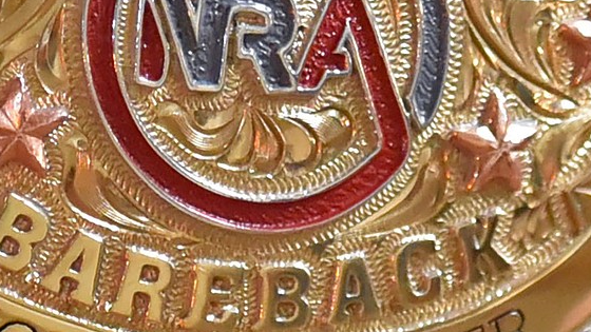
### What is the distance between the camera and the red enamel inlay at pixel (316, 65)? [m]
Maybe 0.180 m.

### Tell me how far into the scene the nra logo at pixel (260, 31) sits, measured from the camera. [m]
It's about 0.179 m away.

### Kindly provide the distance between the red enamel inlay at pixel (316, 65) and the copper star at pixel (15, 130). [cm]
About 3.1 cm apart.

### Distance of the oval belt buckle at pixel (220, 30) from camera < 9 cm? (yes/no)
no

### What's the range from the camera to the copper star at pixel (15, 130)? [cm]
The depth is 17.4 cm.

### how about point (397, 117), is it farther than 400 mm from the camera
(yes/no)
no

